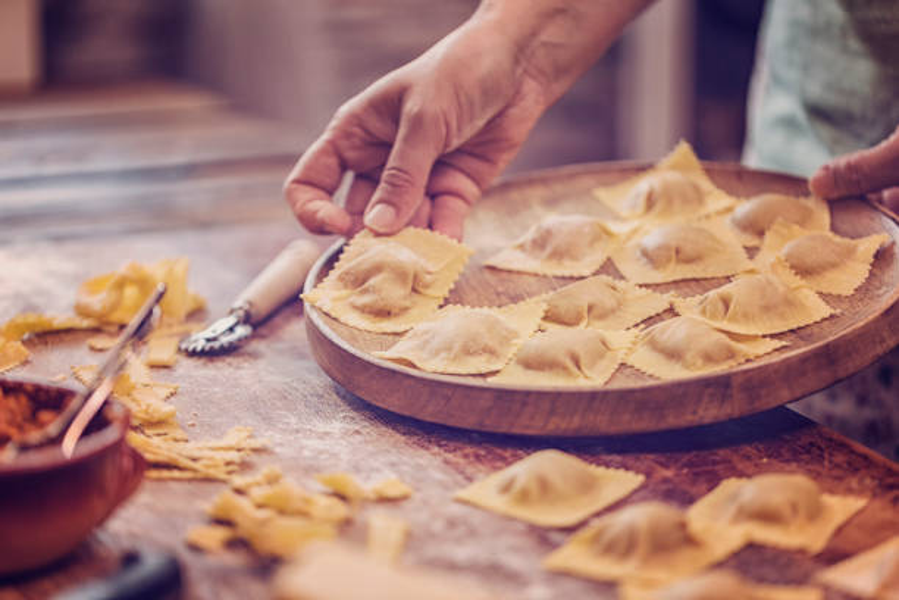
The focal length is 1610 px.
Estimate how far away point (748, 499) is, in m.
0.584
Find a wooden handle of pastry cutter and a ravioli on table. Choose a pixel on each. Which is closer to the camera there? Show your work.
Wooden handle of pastry cutter: pixel (279, 280), depth ≈ 77.6 cm
Ravioli on table: pixel (639, 546), depth ≈ 56.0 cm
Depths: 56.0 < 77.6
Answer: ravioli on table
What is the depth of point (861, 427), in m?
0.850
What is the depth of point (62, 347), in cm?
74.6
